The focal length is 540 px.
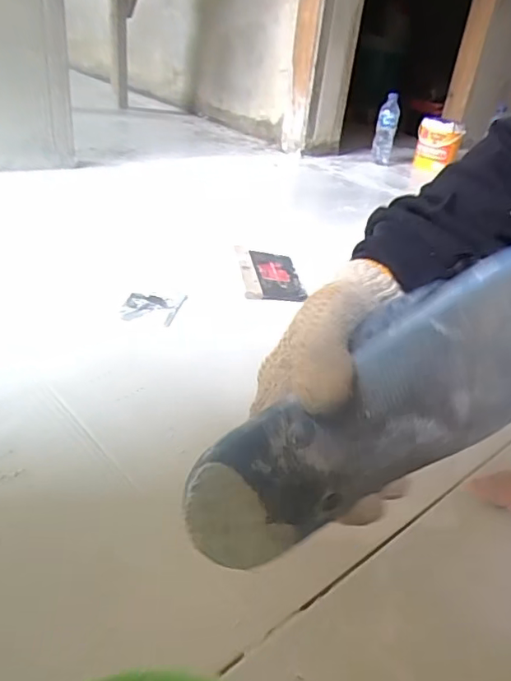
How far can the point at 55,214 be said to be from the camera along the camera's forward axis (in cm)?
144.8

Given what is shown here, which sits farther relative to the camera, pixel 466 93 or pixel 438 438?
pixel 466 93

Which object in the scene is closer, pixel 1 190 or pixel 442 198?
pixel 442 198

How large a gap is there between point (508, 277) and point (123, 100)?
8.940 ft

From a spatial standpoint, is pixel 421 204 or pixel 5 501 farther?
pixel 5 501

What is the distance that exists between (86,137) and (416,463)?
1.664 meters

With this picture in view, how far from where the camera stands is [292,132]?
1868mm

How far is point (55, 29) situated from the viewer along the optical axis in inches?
53.05

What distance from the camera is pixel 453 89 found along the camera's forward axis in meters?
2.228

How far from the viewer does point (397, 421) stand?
0.921 ft

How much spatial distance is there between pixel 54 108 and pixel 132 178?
0.890 ft

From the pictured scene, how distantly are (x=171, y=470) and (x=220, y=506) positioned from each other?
0.287 metres

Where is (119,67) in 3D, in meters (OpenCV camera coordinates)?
(-0.587, -1.189, 2.501)

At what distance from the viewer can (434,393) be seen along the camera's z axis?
0.280 metres

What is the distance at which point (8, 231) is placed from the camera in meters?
1.383

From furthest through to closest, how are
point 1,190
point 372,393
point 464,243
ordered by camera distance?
point 1,190, point 464,243, point 372,393

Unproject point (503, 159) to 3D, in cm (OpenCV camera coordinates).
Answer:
(14.2, -10.3, 30.7)

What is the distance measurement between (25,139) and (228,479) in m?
1.325

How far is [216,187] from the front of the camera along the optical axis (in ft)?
5.559

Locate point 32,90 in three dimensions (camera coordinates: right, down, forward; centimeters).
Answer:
(-51.1, -57.4, 132.9)

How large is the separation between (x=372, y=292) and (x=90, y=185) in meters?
1.348

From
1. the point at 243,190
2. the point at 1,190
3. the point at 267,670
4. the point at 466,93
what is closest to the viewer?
the point at 267,670

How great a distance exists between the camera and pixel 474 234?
0.305 meters
